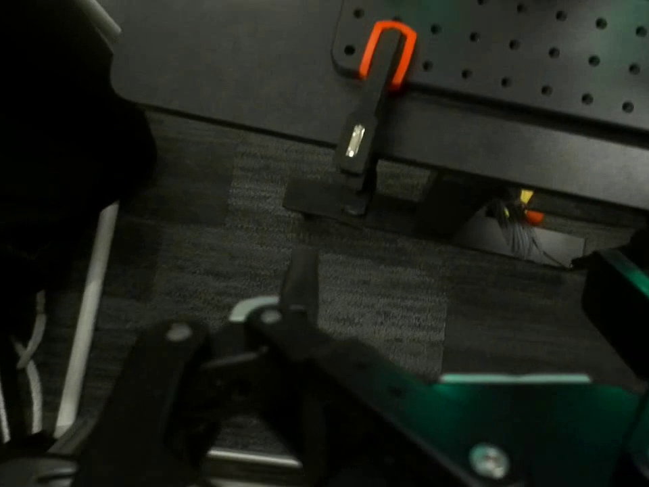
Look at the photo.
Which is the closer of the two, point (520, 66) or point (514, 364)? point (520, 66)
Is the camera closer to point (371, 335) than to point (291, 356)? No
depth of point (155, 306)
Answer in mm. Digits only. 1208
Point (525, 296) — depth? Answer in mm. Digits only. 1131
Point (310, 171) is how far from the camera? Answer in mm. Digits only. 1235
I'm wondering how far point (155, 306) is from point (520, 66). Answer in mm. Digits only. 1084
